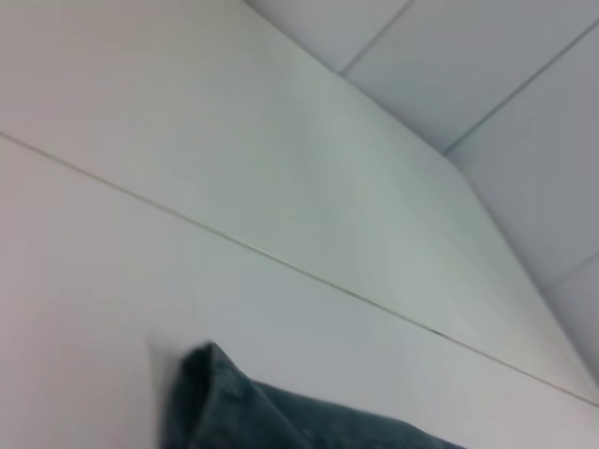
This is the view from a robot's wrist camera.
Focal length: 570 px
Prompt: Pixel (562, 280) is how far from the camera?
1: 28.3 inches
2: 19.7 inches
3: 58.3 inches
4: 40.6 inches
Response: 4

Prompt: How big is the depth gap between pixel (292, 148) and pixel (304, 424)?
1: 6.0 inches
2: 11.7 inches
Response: 2

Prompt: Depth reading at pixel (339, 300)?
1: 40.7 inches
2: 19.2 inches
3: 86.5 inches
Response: 2

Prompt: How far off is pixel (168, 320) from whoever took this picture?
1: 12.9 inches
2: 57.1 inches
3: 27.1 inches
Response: 1

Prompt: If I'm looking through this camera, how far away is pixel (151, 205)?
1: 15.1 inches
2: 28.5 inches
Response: 1

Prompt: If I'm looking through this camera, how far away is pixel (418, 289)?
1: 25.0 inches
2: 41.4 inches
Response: 1

